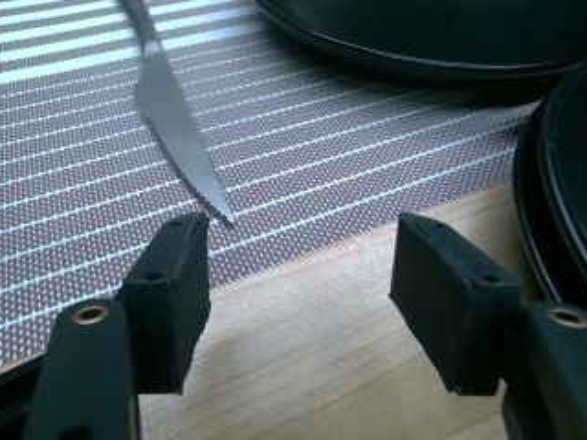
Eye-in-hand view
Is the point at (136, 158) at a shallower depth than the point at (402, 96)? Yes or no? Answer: yes
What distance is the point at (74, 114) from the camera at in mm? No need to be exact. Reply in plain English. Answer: The z-distance from the camera to the point at (74, 114) is 176 millimeters.
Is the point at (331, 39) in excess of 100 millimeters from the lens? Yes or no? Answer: yes
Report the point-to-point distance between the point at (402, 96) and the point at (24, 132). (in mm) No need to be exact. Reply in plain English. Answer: The point at (402, 96) and the point at (24, 132) sit about 176 millimeters from each other.
